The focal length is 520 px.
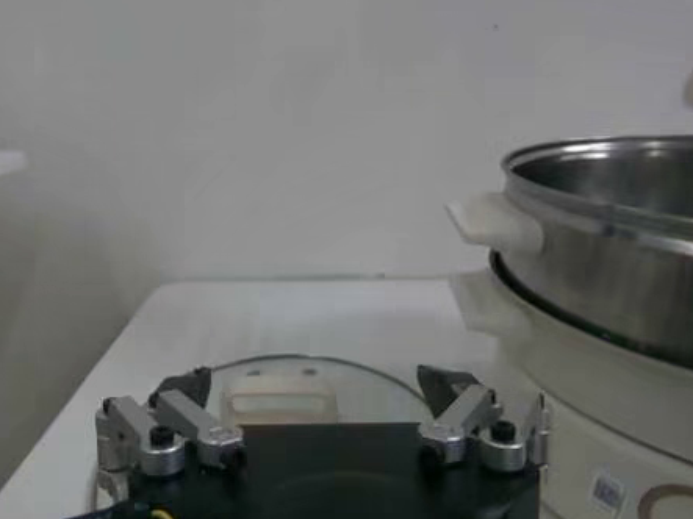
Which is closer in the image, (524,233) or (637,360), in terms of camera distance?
(637,360)

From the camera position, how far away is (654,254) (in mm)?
260

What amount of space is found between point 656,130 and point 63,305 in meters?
0.850

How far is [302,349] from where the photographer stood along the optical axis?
56.2 cm

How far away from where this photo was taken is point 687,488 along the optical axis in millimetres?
282

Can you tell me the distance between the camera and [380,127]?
2.183 ft

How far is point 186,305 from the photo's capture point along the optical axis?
2.157 ft

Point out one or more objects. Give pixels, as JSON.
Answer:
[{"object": "cover", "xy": [285, 372]}]

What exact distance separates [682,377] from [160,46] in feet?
2.030

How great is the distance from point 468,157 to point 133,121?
0.440 metres

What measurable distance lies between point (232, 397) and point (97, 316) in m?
0.474

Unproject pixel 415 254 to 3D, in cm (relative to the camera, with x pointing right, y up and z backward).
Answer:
(9.3, 0.8, -73.2)

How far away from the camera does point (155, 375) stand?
0.511 meters

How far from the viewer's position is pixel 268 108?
650mm

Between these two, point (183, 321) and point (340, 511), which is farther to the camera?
point (183, 321)

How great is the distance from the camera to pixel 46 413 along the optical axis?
805mm

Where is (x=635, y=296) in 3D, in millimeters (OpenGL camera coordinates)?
(143, -18, -271)

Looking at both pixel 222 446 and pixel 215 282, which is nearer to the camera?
pixel 222 446
